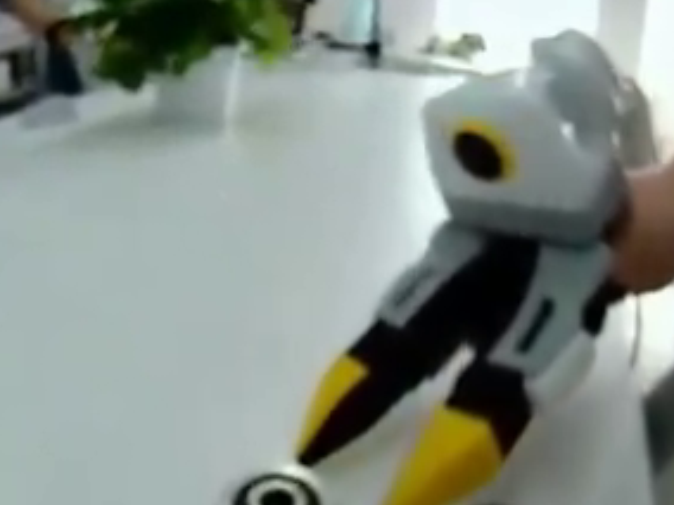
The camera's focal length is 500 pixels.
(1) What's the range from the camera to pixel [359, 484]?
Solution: Approx. 19.1 cm
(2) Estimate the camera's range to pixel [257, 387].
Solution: Approx. 23.9 cm
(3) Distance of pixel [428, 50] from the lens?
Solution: Approx. 411.2 cm
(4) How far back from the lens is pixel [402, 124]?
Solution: Approx. 86.6 cm
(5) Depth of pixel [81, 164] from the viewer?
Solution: Approx. 57.3 cm
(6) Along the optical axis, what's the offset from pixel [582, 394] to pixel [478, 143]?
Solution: Approx. -7.2 cm
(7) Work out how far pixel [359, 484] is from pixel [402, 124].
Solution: Approx. 75.4 cm
